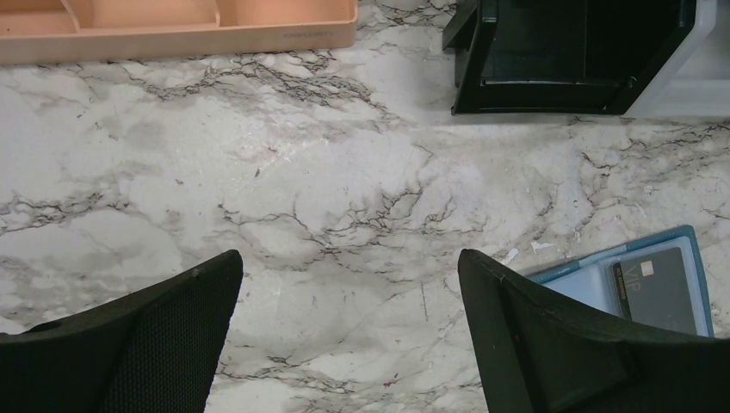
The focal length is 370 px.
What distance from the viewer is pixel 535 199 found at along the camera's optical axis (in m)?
0.285

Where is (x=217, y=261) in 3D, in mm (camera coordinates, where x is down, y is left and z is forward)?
(17, 51, 126)

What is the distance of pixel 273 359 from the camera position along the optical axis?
281mm

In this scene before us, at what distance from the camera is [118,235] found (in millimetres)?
265

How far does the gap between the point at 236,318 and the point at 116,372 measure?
0.214 metres

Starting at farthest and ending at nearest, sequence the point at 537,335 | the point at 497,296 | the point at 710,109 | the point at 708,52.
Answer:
the point at 708,52
the point at 710,109
the point at 497,296
the point at 537,335

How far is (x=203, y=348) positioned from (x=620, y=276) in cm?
29.9

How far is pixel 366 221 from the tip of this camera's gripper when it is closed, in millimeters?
129

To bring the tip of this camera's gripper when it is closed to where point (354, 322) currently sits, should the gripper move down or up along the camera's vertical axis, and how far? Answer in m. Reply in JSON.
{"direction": "down", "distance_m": 0.066}

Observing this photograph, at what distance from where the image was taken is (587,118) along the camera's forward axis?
0.283 m

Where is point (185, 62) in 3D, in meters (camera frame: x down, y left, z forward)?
(-0.104, 0.128, 0.258)

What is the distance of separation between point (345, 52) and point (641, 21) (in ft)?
0.618

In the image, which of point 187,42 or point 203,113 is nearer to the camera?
point 187,42

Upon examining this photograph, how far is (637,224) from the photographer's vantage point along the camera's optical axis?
0.962 ft

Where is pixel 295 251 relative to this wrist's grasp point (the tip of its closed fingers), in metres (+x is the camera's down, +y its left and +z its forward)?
(0.011, 0.046, 0.126)

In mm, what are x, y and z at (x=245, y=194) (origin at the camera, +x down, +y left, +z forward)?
(-12, 89, 269)

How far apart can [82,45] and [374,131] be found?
0.629 ft

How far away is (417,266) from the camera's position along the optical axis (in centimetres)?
28.3

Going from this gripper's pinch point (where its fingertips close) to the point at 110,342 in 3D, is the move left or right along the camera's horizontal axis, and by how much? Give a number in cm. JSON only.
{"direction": "left", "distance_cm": 4.3}

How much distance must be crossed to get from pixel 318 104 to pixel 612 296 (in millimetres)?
267

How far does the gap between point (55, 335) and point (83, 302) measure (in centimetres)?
25.8

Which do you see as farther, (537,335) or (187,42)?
(187,42)

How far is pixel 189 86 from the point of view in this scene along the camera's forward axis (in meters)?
0.260

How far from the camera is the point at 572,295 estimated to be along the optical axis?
0.281 metres

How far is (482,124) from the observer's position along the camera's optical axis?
0.910 feet

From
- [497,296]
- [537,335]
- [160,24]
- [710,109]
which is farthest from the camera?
[710,109]

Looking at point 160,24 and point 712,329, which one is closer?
point 160,24
